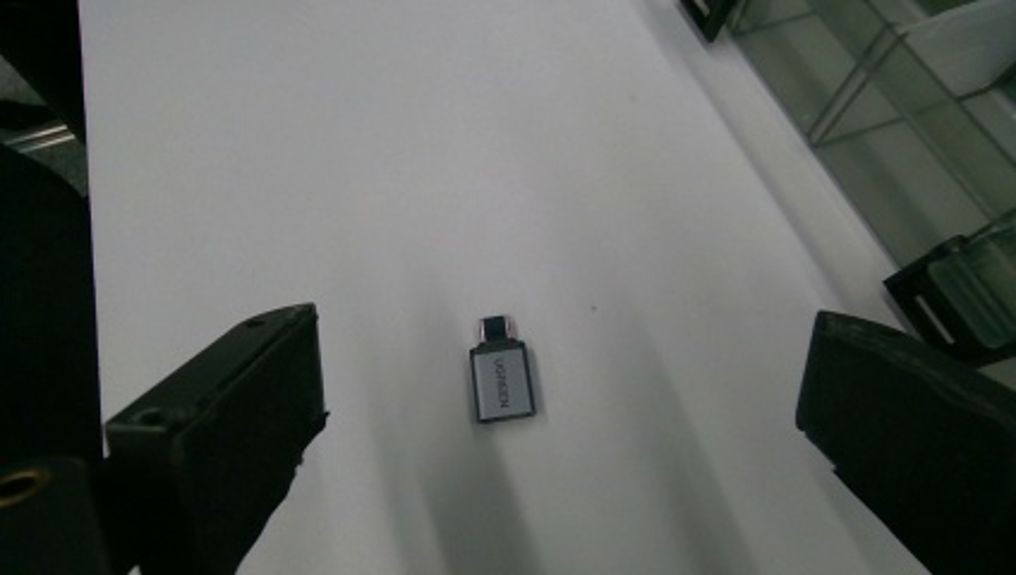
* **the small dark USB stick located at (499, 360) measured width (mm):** 14
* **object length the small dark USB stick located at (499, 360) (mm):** 26
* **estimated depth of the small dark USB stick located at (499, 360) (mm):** 129
